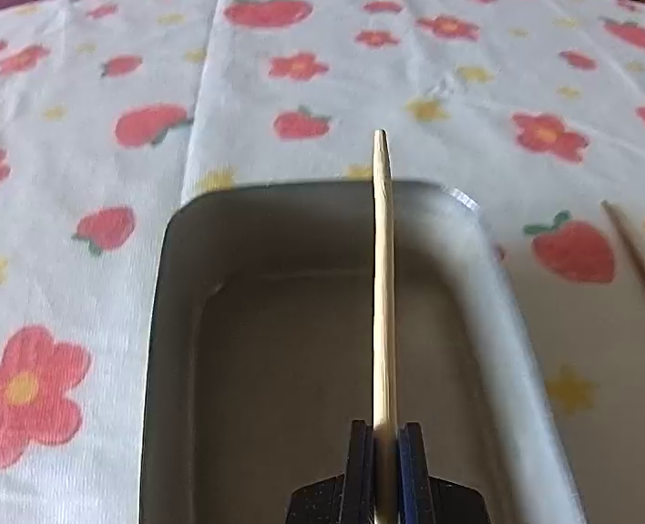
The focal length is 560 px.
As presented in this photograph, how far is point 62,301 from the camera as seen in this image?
25.2cm

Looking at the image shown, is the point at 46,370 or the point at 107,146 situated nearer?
the point at 46,370

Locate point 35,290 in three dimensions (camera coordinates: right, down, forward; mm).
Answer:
(-145, 12, 257)

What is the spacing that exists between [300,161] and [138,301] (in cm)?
12.5

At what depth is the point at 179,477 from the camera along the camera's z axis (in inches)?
7.04

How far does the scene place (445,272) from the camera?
24.3cm

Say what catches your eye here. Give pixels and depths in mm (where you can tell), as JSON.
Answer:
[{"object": "pale wooden chopstick", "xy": [383, 337]}, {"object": "rectangular grey metal tray", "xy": [179, 319], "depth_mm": 205}]

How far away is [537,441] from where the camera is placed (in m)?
0.160

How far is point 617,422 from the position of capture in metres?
0.208

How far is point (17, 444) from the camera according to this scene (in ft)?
0.661

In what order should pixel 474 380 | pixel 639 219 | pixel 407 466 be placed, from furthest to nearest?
pixel 639 219 > pixel 474 380 > pixel 407 466

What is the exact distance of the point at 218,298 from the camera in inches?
9.60

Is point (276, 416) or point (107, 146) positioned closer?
point (276, 416)

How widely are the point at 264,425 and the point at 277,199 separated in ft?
0.293

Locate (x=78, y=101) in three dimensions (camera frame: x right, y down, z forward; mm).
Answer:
(-182, -119, 375)

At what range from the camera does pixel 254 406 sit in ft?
0.704

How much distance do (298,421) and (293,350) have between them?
1.27 inches

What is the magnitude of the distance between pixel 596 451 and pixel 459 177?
0.174 m
